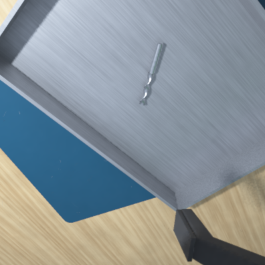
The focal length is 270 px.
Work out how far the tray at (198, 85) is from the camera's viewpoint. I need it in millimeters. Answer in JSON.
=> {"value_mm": 300}
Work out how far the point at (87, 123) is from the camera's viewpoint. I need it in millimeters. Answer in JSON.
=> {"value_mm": 315}
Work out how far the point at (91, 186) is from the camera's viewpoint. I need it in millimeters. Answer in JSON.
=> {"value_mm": 377}
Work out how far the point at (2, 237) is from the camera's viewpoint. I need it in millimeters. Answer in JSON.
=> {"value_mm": 432}
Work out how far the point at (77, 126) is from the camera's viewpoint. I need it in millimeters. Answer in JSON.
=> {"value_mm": 294}
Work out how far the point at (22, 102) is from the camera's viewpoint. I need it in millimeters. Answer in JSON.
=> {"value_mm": 296}
